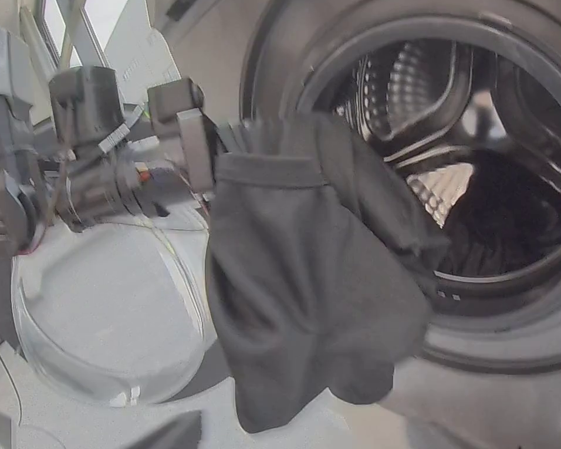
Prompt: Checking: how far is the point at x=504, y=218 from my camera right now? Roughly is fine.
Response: 0.44 m.

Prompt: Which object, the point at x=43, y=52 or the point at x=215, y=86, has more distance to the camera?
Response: I'd go with the point at x=43, y=52.

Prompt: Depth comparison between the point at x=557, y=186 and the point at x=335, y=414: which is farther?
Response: The point at x=335, y=414.

